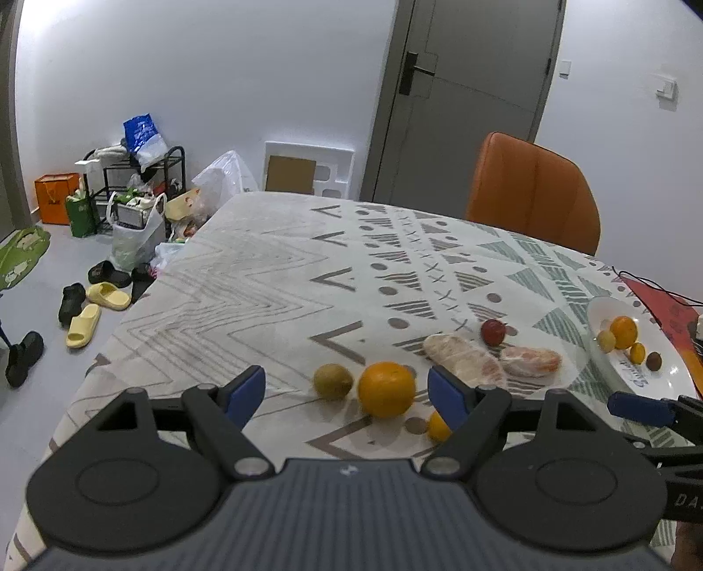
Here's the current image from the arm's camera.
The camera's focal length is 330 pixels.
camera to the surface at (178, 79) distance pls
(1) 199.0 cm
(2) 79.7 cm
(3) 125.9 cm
3
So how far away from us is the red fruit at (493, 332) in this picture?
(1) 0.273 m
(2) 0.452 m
1
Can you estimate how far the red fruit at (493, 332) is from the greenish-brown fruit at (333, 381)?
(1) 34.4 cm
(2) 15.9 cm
2
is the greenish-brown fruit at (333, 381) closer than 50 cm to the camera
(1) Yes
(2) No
1
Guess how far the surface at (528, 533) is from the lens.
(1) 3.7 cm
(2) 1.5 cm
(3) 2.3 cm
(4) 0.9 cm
1
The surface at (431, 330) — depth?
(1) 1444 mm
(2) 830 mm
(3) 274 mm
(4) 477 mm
3
